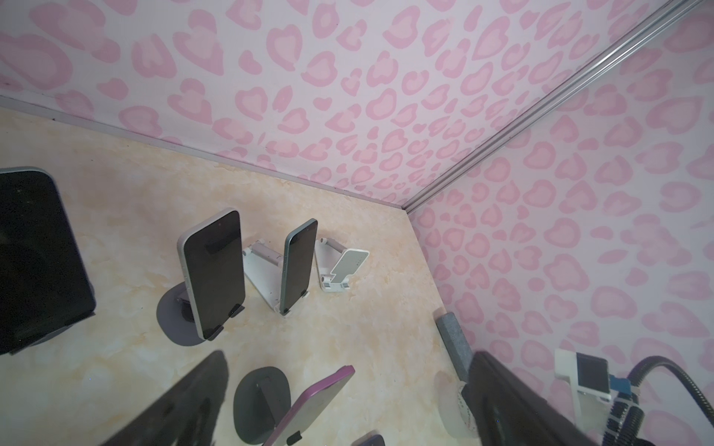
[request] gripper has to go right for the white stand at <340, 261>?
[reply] No.
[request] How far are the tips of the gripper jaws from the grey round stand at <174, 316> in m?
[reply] 0.339
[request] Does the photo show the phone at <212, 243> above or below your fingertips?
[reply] Above.
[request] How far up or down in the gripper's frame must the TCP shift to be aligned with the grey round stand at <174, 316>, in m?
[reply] down by 0.167
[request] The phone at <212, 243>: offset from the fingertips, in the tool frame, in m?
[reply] left by 0.139, down by 0.046 and forward by 0.156
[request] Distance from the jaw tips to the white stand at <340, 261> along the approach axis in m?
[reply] 0.334
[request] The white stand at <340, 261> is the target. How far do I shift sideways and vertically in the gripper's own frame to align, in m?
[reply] left by 0.016 and down by 0.190
